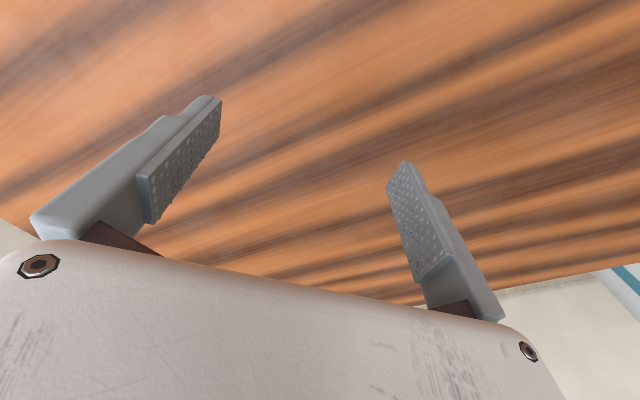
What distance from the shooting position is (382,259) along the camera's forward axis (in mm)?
309

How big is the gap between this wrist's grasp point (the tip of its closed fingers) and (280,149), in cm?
7.5

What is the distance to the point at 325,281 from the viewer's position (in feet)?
1.126

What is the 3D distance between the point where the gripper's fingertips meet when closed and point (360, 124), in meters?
0.070

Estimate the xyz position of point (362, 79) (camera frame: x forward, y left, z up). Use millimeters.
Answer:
(174, -30, 85)

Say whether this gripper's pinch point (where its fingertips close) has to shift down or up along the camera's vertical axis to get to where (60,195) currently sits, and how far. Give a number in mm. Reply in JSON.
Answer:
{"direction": "down", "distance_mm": 29}

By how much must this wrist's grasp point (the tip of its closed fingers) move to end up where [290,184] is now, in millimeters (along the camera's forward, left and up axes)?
(92, 24, -15)

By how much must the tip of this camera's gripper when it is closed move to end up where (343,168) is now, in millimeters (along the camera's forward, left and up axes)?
(79, -25, -1)

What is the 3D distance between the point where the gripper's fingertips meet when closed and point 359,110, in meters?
0.069

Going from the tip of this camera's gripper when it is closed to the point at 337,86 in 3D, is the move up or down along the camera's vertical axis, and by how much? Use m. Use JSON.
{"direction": "up", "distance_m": 0.052}

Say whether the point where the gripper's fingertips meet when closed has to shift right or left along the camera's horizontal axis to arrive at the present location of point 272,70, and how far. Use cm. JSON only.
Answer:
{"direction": "left", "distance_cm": 2.9}

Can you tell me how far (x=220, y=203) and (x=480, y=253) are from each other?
30.6 centimetres

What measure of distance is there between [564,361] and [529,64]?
2087 millimetres

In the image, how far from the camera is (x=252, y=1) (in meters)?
0.147

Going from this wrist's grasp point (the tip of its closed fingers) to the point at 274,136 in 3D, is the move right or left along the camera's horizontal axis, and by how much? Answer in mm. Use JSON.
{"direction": "left", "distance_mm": 34}

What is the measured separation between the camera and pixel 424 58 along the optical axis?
16.5 cm

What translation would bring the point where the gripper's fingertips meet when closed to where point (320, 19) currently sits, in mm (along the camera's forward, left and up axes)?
(9, -4, 82)

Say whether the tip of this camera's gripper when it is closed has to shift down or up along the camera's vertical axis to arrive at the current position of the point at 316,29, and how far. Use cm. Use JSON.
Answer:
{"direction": "up", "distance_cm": 7.8}

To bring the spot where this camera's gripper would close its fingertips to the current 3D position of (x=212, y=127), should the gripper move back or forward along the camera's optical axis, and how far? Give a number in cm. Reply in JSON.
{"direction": "back", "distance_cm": 2.2}

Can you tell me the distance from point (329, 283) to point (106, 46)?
1.066 feet
